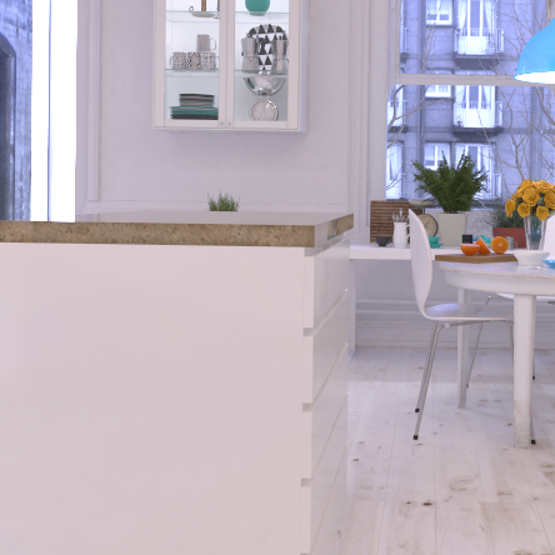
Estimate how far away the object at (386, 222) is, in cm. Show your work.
Opposite edges: (369, 207), (426, 207)
Physical span ~ 32.0 cm
Span in the image = 426 - 369 = 57 px
Focal length ~ 1110 px
Distance = focal length * physical span / span in the image = 1110 * 32.0 / 57 = 623.2 cm
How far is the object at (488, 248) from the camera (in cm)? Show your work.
Opposite edges: (460, 247), (508, 244)
Physical span ~ 20.0 cm
Span in the image = sqrt((508 - 460)**2 + (247 - 244)**2) = 48 px
Distance = focal length * physical span / span in the image = 1110 * 20.0 / 48 = 462.5 cm
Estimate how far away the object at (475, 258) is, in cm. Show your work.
Opposite edges: (434, 259), (516, 258)
Physical span ~ 34.1 cm
Span in the image = sqrt((516 - 434)**2 + (259 - 258)**2) = 82 px
Distance = focal length * physical span / span in the image = 1110 * 34.1 / 82 = 461.6 cm
